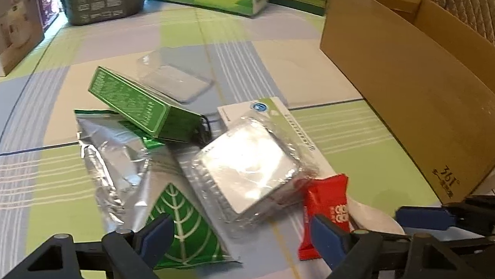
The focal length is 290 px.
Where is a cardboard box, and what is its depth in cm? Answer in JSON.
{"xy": [467, 115], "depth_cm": 20.1}
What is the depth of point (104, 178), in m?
0.209
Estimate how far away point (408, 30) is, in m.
0.249
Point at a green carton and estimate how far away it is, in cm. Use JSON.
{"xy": [154, 113], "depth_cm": 23.0}
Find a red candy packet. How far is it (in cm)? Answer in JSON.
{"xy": [325, 196], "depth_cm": 20.9}
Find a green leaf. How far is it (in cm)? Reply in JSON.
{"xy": [194, 246], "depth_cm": 18.5}
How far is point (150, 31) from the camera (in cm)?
44.4
